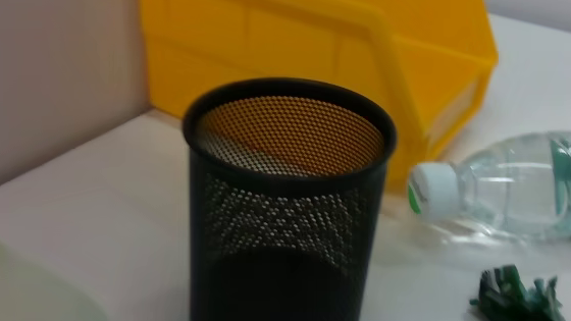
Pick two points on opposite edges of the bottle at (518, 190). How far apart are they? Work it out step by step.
Physical size ≈ 5.6 cm
Endpoints: (517, 136), (520, 236)
Size in pixels = √((520 − 517)² + (236 − 136)²) = 100 px
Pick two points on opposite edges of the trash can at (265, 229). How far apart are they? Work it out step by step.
Physical size ≈ 7.2 cm
Endpoints: (191, 229), (374, 229)
Size in pixels = 374 − 191 = 183 px
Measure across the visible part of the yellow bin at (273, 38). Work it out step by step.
Physical size ≈ 23.8 cm
Endpoints: (141, 9), (487, 85)
Size in pixels = √((487 − 141)² + (85 − 9)²) = 354 px
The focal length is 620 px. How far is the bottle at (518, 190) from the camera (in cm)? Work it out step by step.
Depth = focal length × physical size / size in pixels = 620 × 5.6 / 100 = 34.7 cm
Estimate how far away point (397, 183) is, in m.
0.373
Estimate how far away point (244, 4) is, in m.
0.365
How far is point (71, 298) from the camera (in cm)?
29.5
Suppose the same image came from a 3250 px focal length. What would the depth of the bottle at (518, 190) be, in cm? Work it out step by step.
Depth = focal length × physical size / size in pixels = 3250 × 5.6 / 100 = 182.0 cm
